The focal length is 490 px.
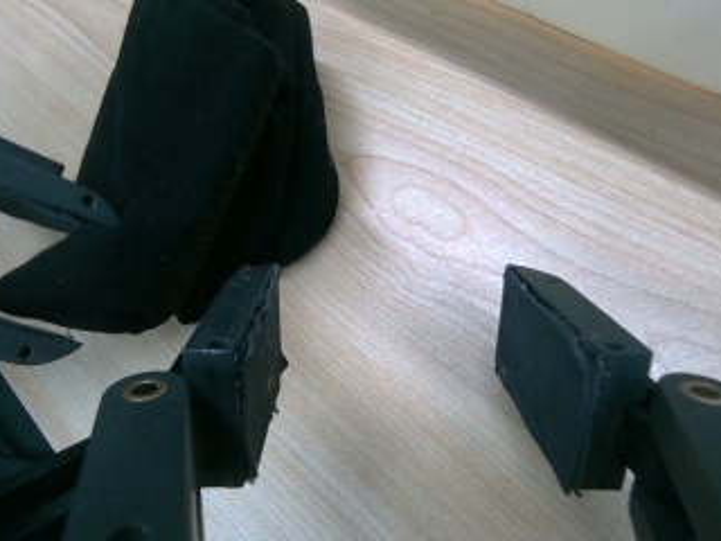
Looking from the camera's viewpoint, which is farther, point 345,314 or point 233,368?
point 345,314

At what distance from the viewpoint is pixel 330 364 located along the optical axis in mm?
137

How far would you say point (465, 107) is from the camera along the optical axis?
150mm

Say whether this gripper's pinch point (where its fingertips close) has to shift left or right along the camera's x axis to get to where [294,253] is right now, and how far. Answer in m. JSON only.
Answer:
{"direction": "left", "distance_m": 0.026}

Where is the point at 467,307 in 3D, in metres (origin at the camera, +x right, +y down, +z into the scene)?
(0.029, 0.010, 0.132)

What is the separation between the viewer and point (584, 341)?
0.07 meters

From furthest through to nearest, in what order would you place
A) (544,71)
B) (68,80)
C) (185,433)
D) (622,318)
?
(68,80)
(544,71)
(622,318)
(185,433)

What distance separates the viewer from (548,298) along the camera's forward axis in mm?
85

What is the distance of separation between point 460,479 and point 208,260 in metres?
0.09

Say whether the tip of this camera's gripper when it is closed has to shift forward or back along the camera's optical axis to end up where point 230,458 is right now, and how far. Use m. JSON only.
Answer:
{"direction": "back", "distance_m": 0.037}

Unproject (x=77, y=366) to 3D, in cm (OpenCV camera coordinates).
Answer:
(-9.4, 3.2, 16.0)

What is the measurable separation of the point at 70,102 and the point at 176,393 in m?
0.19

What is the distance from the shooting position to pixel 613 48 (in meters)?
0.13

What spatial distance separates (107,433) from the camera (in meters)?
0.06

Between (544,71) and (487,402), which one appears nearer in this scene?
(487,402)

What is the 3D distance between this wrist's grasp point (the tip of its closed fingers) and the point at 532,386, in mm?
37

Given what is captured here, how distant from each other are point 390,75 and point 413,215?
51 mm

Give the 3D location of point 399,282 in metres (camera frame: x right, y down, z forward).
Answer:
(0.011, 0.004, 0.139)

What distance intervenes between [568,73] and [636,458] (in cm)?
11.4

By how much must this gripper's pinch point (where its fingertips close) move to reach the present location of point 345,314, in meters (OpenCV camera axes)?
(-0.010, 0.006, 0.028)

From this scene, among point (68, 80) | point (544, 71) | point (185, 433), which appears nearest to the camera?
point (185, 433)

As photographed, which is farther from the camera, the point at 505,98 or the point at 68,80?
the point at 68,80

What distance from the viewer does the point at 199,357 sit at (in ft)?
0.23

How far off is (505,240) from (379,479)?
71 millimetres

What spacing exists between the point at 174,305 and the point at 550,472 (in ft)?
0.36

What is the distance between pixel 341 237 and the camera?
148 mm

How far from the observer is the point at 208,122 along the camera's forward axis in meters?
0.13
